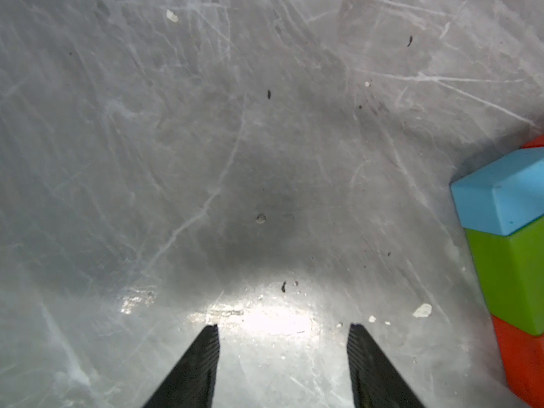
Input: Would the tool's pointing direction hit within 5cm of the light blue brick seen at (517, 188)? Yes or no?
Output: No
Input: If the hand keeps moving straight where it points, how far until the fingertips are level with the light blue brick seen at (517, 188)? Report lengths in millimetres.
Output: Approximately 63mm
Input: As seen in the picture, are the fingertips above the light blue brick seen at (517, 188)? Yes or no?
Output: No
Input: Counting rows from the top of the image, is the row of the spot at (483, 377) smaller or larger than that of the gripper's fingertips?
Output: Larger
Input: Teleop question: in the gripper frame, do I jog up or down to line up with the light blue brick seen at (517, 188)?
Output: Up
